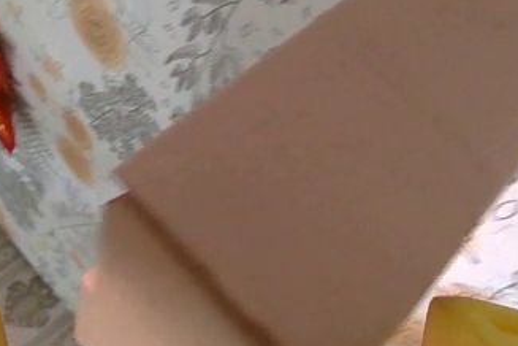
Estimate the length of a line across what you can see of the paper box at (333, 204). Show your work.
Physical size ~ 4.2 cm
Edges: (206, 104), (432, 283)
Size in the image = sqrt((432 - 206)**2 + (283 - 104)**2) = 288 px
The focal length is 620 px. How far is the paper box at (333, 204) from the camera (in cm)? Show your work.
Depth = focal length * physical size / size in the image = 620 * 4.2 / 288 = 9.0 cm
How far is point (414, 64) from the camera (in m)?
0.108
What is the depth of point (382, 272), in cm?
8.7
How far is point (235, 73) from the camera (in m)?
0.230
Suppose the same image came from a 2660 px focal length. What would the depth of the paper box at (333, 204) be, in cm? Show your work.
Depth = focal length * physical size / size in the image = 2660 * 4.2 / 288 = 38.8 cm
